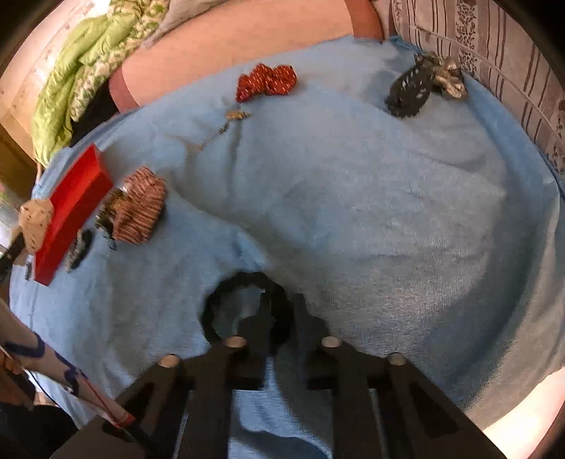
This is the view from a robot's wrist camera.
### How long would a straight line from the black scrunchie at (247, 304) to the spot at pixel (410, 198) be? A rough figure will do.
140 mm

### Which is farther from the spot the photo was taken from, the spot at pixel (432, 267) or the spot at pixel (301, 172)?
the spot at pixel (301, 172)

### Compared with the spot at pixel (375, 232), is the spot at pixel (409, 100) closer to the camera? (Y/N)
N

